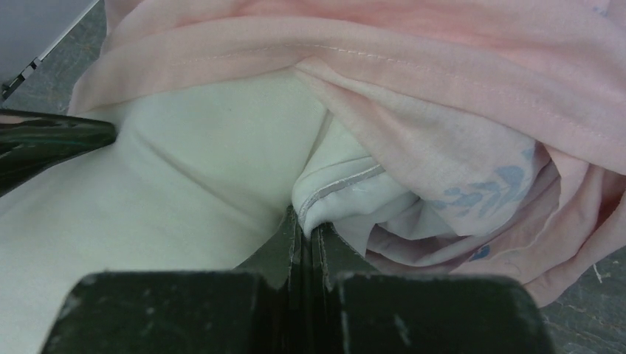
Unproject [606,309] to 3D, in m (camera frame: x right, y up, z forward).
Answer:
(0.270, -0.120, 0.291)

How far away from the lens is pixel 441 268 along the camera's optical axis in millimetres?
153

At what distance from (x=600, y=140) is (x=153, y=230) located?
0.168m

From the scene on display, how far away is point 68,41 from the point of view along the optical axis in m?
0.514

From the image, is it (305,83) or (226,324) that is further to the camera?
(305,83)

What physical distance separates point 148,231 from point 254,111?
63mm

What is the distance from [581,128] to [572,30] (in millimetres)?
34

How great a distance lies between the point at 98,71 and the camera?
0.145m

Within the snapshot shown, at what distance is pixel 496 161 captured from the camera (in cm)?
11.1

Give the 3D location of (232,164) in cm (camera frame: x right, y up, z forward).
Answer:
(-3.2, 0.6, 12.9)

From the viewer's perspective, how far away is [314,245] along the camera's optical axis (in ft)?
0.318

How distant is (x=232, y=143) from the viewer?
12.7 cm

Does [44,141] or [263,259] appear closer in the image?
[263,259]

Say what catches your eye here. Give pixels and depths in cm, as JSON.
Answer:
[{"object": "pillow", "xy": [335, 188], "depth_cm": 11.5}]

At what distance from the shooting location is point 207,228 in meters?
0.127

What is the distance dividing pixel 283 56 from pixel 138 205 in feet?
0.266

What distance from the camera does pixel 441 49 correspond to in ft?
0.345

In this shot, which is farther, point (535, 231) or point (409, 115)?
point (535, 231)
